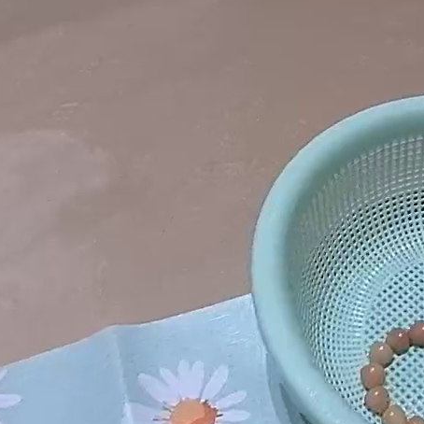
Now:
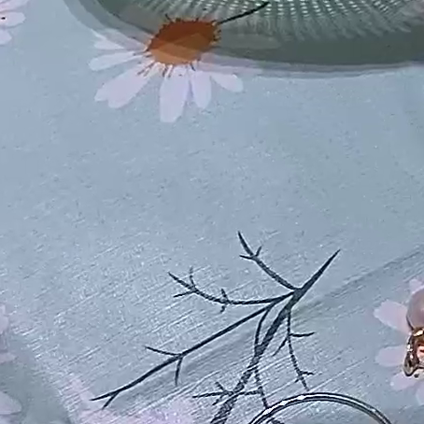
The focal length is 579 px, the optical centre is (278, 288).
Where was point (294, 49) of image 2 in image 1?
out of view
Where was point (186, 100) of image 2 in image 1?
out of view
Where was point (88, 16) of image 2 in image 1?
out of view
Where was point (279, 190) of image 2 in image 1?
out of view
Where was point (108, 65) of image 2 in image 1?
out of view
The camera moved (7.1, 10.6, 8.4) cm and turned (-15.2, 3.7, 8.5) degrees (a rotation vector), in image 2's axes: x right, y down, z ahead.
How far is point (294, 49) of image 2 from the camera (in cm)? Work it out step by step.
In image 1: out of view, so can't triangulate
Depth ≈ 17.2 cm
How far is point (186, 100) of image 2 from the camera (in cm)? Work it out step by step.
In image 1: out of view, so can't triangulate
Depth ≈ 16.8 cm
